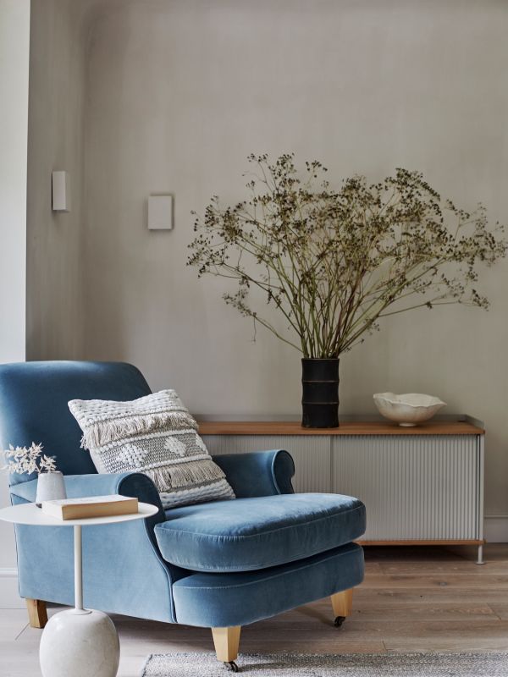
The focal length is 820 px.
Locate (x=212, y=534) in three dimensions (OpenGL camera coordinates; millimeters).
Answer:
(-119, -555, -2334)

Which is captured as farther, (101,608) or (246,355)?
(246,355)

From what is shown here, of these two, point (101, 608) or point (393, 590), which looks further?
point (393, 590)

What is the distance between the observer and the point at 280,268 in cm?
401

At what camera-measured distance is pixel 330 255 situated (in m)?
3.82

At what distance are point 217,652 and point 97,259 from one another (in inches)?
89.0

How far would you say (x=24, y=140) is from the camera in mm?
3189

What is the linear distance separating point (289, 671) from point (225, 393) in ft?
6.11

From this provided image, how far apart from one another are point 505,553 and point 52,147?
2751mm

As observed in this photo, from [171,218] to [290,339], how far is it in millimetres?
847

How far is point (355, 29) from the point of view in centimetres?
411

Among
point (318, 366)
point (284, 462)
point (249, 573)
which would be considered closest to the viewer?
point (249, 573)

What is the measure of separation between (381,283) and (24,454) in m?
2.11

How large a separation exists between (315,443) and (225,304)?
35.5 inches

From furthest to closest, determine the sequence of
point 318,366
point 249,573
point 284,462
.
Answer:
point 318,366
point 284,462
point 249,573

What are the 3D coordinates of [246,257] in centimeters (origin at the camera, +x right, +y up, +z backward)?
(-4, 40, -410)

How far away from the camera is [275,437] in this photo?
11.9 feet

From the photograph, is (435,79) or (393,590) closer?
(393,590)

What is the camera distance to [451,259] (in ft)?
12.5

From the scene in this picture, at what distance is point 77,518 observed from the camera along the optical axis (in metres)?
2.14

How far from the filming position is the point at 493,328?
409 centimetres

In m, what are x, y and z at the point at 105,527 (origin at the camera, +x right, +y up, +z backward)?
(-0.46, -0.59, -2.56)

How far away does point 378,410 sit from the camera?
4047 millimetres
